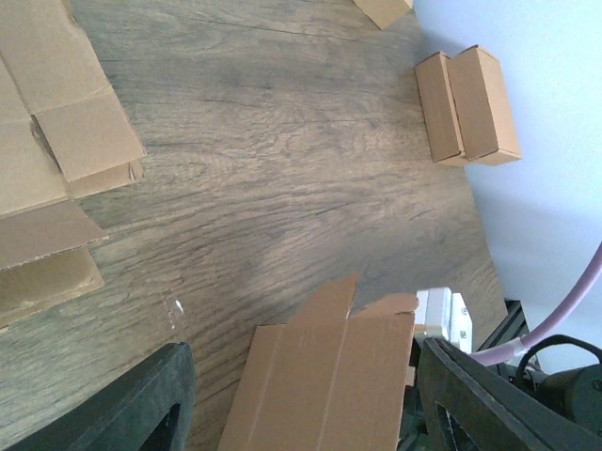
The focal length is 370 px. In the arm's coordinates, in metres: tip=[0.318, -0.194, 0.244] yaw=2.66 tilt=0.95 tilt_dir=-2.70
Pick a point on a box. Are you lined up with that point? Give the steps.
Box: at (323, 384)
Where the gripper would land if it went straight down: (103, 344)
Offset right in the image ~ 0.106 m
Offset up in the image ~ -0.026 m
Image right, in the arm's axes = (cos(yaw), sin(yaw)) = (cos(2.66), sin(2.66)) = (-0.886, 0.463)
Image up, in the arm's axes = (-sin(yaw), cos(yaw)) = (-0.463, -0.886)
Move = offset right * image right + offset up * image up = 0.106 * (-0.886, 0.463) + (-0.026) * (-0.463, -0.886) = (-0.082, 0.072) m
Target = tip + move = (0.318, -0.194) + (-0.082, 0.072) = (0.236, -0.122) m
Length of the move = sqrt((-0.082)**2 + 0.072**2) = 0.109 m
Lined up (within 0.02 m)? 0.109 >= 0.02, so no
